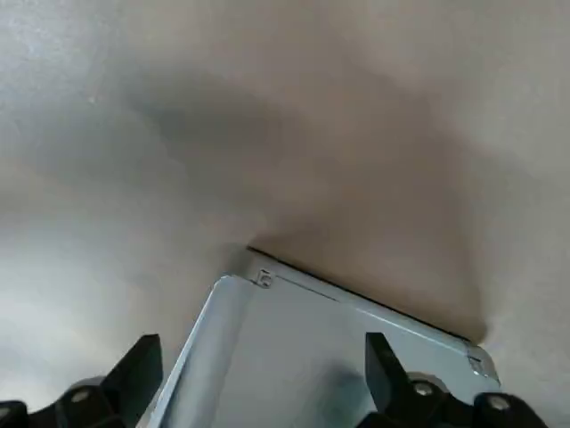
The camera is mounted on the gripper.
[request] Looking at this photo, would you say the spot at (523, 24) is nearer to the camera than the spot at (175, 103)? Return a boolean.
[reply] True
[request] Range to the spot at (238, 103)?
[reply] Estimated at 5.1 in.
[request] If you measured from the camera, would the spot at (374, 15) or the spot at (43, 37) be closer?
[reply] Going with the spot at (374, 15).
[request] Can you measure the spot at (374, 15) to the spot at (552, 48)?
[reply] 2.1 in
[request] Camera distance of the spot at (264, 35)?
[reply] Somewhere near 4.5 in.
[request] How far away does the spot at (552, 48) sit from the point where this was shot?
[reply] 4.0 in from the camera.
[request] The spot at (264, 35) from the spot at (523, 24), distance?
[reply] Close to 3.0 in.
